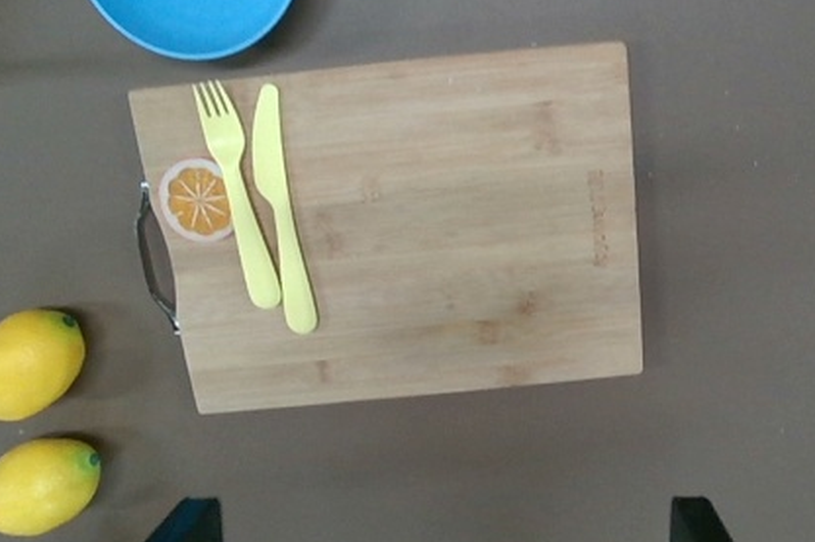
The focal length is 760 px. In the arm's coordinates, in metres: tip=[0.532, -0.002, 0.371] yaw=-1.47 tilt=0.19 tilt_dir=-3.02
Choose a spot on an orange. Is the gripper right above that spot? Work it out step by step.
Orange: pixel (191, 188)
Going straight down, the gripper lands at: (478, 170)
Offset right in the image ~ -0.193 m
Offset up in the image ~ -0.009 m
Image right, in the arm's axes = (cos(yaw), sin(yaw)) = (cos(-1.47), sin(-1.47)) = (0.101, -0.995)
Image up, in the arm's axes = (-sin(yaw), cos(yaw)) = (0.995, 0.101)
Move = offset right * image right + offset up * image up = -0.193 * (0.101, -0.995) + (-0.009) * (0.995, 0.101) = (-0.028, 0.191) m
New position = tip + move = (0.532, -0.002) + (-0.028, 0.191) = (0.504, 0.189) m
Length of the move = sqrt((-0.028)**2 + 0.191**2) = 0.193 m
Lined up (within 0.02 m)? 0.193 >= 0.02, so no
